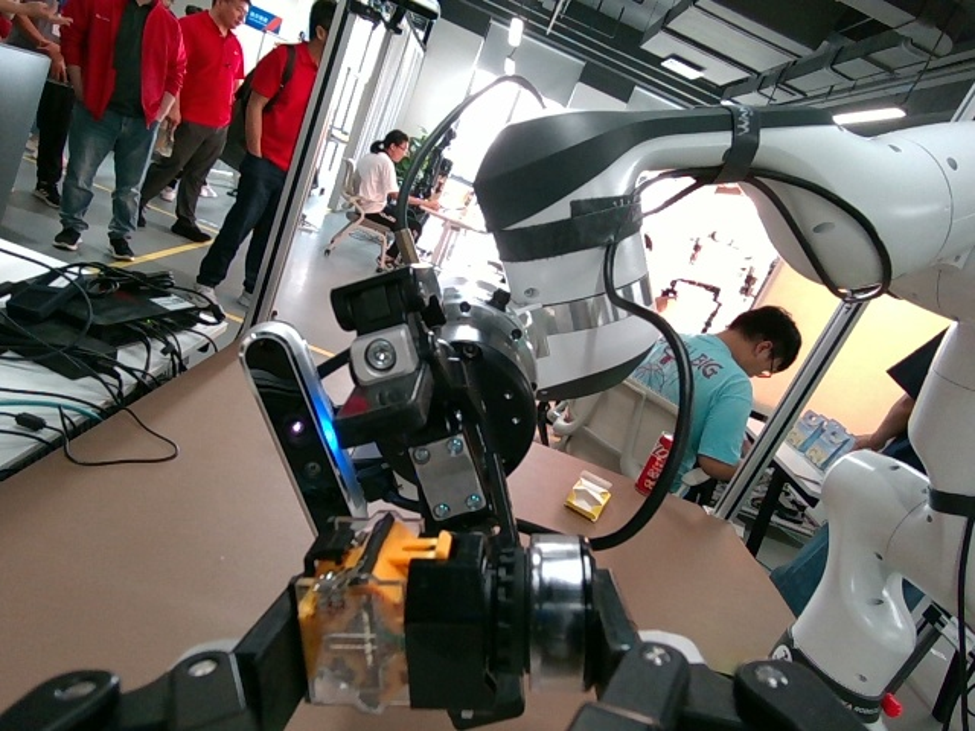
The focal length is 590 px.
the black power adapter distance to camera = 890 mm
